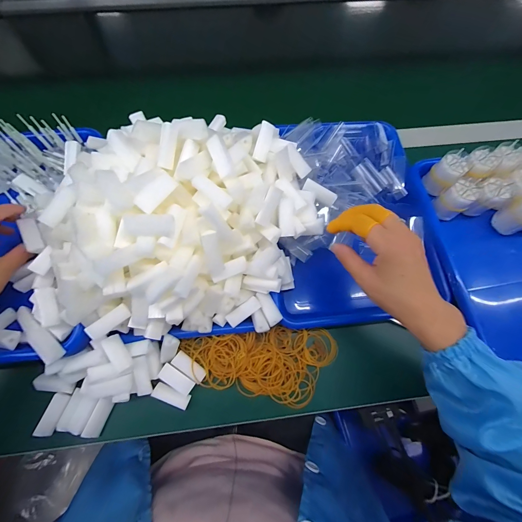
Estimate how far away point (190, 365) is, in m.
0.34
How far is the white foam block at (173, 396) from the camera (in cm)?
33.6
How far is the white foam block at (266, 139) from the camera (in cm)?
34.2
